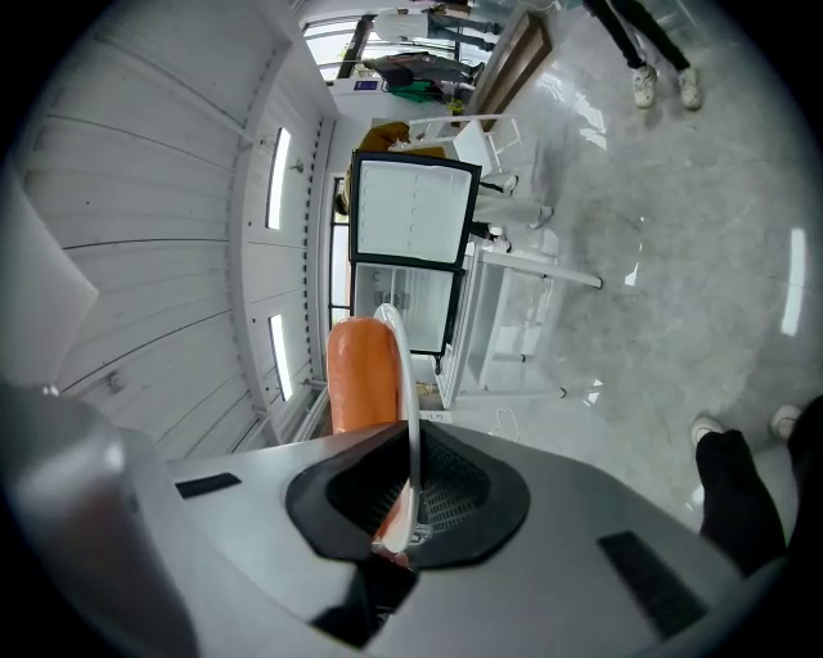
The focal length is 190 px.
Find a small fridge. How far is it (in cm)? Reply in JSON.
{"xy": [413, 204], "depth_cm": 63.2}
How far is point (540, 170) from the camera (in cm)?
116.2
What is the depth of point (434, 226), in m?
0.67
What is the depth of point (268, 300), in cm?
234.2
